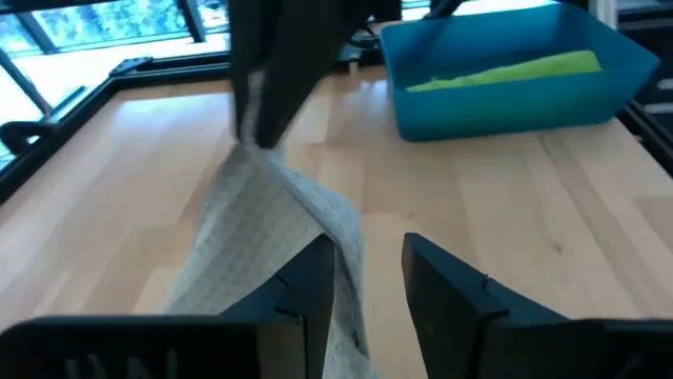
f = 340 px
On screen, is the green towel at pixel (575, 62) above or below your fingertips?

above

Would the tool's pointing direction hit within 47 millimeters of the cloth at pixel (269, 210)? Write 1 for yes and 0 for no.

1

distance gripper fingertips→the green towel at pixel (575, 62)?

38.7 centimeters

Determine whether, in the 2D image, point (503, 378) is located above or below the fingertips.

below

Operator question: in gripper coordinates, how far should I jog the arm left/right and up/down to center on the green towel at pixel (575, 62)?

right by 24.4 centimeters, up by 6.3 centimeters

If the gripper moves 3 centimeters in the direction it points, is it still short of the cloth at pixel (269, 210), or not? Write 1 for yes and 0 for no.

0

